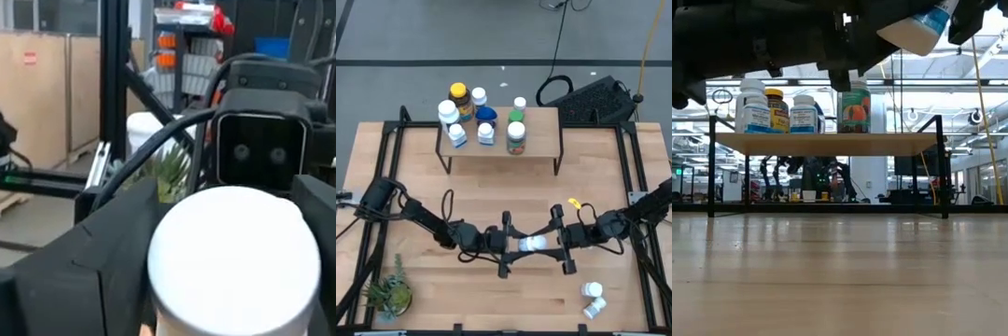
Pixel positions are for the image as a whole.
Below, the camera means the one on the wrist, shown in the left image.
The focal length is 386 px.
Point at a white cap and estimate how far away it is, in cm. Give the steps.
Location: (234, 247)
Endpoints: (147, 261), (319, 261)
Span in the image = 319 − 147 = 172 px
Physical span ≈ 3.6 cm
Distance = focal length × physical span / span in the image = 386 × 3.6 / 172 = 8.1 cm
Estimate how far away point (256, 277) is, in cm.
7.8
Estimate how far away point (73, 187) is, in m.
0.67
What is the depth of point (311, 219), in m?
0.09
